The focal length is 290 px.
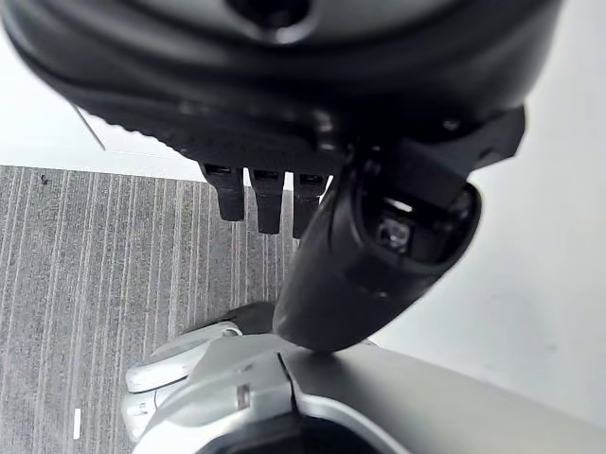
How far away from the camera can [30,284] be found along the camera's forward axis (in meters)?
0.505

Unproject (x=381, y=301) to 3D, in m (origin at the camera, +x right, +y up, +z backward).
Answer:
(0.014, -0.013, -0.061)

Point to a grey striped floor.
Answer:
[84,283]

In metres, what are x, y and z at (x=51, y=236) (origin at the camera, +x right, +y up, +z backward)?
(-0.486, 0.002, -0.527)

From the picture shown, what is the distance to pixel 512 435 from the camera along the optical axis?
7.7cm

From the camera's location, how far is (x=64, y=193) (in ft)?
1.789

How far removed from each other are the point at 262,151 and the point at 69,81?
3.5 cm

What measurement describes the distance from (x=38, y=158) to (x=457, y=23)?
0.707m

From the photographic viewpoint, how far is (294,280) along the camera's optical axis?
0.236 feet

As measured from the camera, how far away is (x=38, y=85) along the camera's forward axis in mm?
345

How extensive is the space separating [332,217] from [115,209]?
0.644 metres

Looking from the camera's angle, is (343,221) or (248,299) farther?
(248,299)

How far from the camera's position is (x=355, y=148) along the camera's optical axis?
0.056 metres

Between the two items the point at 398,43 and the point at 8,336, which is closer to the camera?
the point at 398,43

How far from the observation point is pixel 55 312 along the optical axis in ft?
1.662

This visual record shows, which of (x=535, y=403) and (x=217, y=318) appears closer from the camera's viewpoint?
(x=535, y=403)

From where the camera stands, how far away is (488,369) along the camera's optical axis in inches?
7.08

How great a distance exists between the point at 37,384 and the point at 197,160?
0.660 metres
